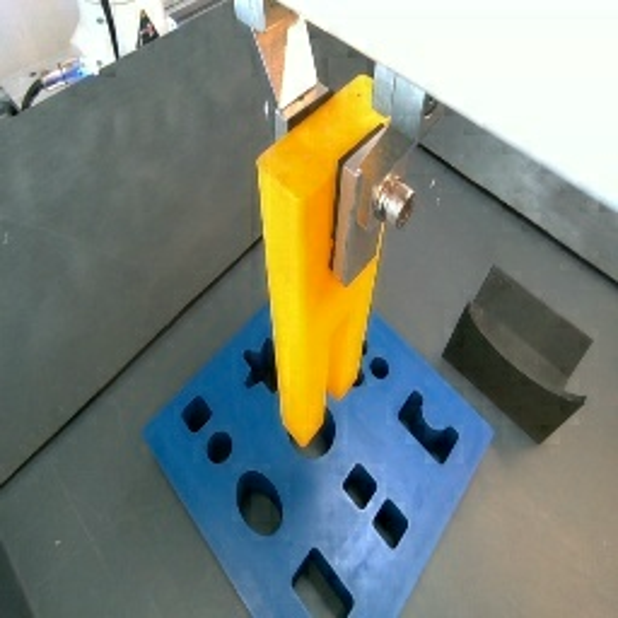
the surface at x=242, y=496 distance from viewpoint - 34 centimetres.
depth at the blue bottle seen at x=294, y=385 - Blue bottle not visible.
